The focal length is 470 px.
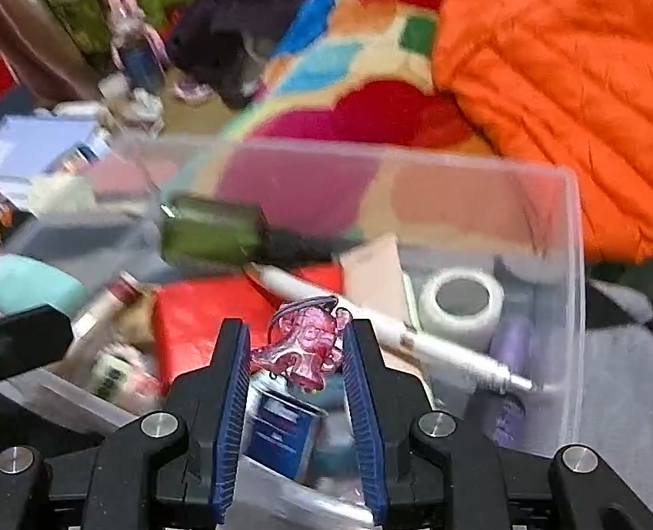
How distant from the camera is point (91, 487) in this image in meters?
0.063

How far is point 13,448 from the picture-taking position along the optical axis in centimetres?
6.7

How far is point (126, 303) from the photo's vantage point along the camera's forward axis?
25.0 cm

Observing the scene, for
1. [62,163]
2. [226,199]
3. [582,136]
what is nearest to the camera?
[226,199]

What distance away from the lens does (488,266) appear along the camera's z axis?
0.241 m

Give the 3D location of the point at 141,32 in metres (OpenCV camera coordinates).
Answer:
(-0.453, -0.568, 1.004)

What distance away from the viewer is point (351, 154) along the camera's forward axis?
0.222 m

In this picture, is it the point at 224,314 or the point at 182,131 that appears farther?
the point at 182,131

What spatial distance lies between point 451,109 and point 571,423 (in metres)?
0.413

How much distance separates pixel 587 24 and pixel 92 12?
68.34 inches

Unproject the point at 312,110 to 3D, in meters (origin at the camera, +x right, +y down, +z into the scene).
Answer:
(-0.014, -0.165, 0.490)

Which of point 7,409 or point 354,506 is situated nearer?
point 354,506

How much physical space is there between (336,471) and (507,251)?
0.438 feet

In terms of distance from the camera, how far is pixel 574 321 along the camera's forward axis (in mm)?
141

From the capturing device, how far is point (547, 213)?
0.204 m

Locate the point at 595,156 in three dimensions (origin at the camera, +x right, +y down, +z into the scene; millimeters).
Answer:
(239, -89, 362)

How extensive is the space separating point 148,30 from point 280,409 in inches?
45.19

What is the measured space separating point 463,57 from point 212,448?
0.509 m

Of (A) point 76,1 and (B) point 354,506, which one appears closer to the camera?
(B) point 354,506

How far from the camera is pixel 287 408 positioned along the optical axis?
0.175 metres

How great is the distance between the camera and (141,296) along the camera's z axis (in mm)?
255

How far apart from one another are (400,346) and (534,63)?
373 mm

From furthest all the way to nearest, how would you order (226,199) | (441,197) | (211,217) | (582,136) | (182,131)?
1. (182,131)
2. (582,136)
3. (226,199)
4. (211,217)
5. (441,197)
